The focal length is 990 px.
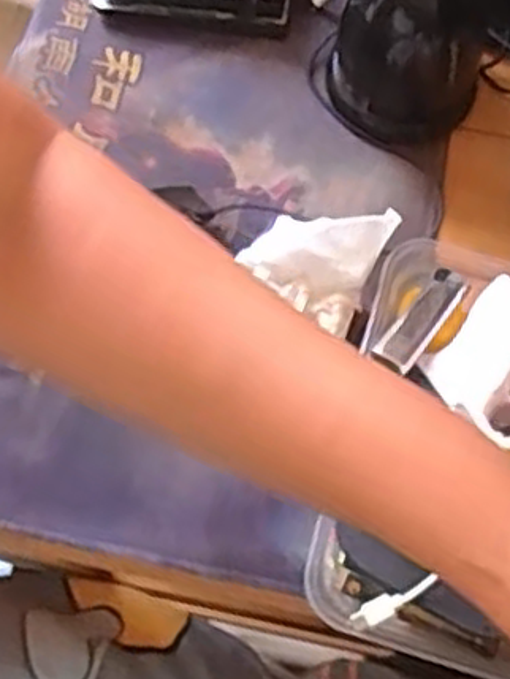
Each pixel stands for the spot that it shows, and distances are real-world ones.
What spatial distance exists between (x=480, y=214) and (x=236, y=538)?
0.245 metres

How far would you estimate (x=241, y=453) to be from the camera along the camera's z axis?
1.122 feet

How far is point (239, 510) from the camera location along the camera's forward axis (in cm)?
55.2

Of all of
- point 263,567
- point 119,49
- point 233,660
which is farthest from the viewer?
point 233,660

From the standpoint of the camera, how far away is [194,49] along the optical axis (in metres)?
0.638

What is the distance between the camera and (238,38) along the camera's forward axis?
63.6cm

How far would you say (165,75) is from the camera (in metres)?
0.632

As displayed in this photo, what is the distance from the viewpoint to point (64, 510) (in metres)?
0.553

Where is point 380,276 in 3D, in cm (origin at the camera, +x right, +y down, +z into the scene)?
(7.2, -3.7, 56.7)

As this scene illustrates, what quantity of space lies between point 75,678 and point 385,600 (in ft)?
0.971

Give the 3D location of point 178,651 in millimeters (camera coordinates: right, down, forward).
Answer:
(-51, 206, 713)

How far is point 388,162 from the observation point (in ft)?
1.998

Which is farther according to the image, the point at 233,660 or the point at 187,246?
the point at 233,660

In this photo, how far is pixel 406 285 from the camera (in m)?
0.567

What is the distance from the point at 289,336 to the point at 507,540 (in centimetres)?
9.1

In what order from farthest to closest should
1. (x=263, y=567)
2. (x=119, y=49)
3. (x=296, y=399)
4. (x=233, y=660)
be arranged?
(x=233, y=660)
(x=119, y=49)
(x=263, y=567)
(x=296, y=399)

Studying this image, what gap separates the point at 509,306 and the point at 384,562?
15.5cm

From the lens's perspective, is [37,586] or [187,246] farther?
[37,586]

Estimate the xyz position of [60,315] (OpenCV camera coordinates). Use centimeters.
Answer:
(-6.5, -0.9, 33.6)

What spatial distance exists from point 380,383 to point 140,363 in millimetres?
80

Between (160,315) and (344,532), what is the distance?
0.198m

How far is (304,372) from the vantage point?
326 mm
